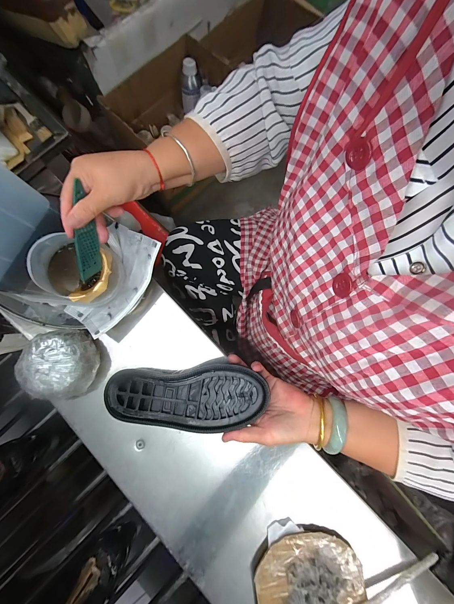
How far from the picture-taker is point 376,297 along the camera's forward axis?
203 millimetres

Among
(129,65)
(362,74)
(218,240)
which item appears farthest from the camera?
(129,65)

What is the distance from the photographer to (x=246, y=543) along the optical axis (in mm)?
338

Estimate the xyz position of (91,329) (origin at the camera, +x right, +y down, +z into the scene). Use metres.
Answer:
(-0.203, 0.041, 0.356)

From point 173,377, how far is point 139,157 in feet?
0.926

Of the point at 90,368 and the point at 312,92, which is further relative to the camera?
the point at 90,368

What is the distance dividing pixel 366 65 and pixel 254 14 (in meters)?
1.388

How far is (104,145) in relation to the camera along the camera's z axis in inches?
39.99

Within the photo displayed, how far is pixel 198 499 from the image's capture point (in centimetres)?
35.0

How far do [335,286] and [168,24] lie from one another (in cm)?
117.9

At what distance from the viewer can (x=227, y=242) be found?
486 mm

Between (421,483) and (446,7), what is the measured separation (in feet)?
1.361

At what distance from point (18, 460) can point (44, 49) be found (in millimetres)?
1298

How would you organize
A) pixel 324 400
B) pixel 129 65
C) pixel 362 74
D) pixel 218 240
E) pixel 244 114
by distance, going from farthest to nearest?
pixel 129 65, pixel 218 240, pixel 324 400, pixel 244 114, pixel 362 74

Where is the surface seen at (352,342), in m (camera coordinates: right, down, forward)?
(0.116, 0.038, 0.221)

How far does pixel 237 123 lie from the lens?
0.957ft

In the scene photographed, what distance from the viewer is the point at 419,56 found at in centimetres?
16.0

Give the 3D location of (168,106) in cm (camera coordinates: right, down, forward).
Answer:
(-25.2, -84.8, 103.1)

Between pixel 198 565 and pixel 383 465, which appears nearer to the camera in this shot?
pixel 383 465

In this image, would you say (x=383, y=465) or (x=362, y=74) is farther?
(x=383, y=465)

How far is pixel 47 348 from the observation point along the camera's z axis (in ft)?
1.068

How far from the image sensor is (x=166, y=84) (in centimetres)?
97.4

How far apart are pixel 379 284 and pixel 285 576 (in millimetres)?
399
